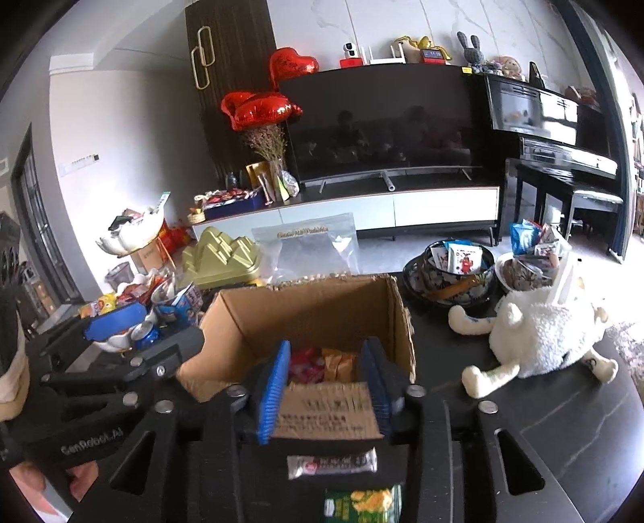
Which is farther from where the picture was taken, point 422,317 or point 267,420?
point 422,317

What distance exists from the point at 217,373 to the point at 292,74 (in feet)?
5.23

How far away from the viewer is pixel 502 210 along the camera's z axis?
1177 mm

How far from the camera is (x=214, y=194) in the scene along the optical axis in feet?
4.96

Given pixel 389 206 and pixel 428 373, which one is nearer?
pixel 428 373

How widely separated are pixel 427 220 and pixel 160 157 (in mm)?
2877

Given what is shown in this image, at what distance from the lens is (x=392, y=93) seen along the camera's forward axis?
1.15 meters

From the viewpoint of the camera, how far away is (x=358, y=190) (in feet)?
4.46

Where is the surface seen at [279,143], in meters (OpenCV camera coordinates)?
(-0.294, -0.839, 1.372)

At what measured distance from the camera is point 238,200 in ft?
4.51

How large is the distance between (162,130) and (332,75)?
232.2 centimetres

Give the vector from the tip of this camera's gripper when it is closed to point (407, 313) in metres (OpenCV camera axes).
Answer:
(0.076, -0.001, 0.098)

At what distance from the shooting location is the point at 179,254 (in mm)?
2212

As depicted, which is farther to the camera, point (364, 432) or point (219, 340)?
point (219, 340)

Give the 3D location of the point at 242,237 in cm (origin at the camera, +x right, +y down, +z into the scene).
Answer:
(-17.8, -8.4, 50.5)

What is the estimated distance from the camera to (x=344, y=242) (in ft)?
1.53

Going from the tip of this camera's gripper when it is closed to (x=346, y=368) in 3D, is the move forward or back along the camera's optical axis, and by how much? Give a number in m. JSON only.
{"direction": "forward", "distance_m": 0.166}

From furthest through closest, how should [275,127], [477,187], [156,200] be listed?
[156,200] → [275,127] → [477,187]

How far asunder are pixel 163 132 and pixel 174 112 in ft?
1.31

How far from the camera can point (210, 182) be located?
3120 mm

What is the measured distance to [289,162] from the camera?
1472 mm

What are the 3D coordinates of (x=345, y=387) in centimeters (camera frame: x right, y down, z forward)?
(1.6, 8.9, 18.5)

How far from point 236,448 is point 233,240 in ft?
1.66

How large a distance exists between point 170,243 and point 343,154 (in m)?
1.99

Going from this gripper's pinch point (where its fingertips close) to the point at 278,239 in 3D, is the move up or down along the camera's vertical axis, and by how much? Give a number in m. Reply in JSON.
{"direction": "up", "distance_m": 0.109}

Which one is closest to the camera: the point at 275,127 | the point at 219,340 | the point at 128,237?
the point at 219,340

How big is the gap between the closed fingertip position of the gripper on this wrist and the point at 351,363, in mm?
185
